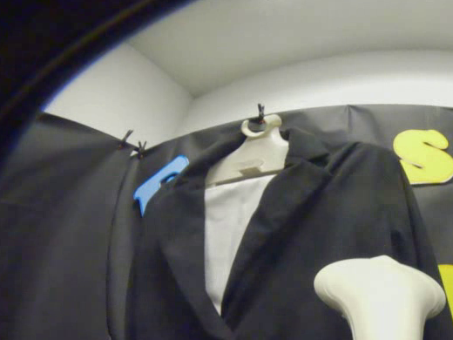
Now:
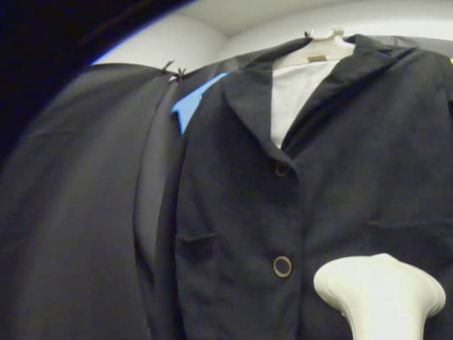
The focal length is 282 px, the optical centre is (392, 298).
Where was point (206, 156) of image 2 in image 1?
[151, 304]
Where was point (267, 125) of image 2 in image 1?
[202, 280]
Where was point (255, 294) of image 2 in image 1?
out of view
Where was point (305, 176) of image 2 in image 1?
out of view
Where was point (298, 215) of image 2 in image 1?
out of view
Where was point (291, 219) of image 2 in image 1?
out of view
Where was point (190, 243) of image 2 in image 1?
out of view
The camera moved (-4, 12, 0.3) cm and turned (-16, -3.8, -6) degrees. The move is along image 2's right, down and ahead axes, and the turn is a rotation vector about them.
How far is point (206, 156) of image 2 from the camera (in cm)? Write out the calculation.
Same point in image 1: (151, 304)
Lens distortion: too large to triangulate
Depth by eye ≈ 26.0 cm
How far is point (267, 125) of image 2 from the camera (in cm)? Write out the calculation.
Same point in image 1: (202, 280)
Lens distortion: too large to triangulate
Depth by eye ≈ 25.9 cm
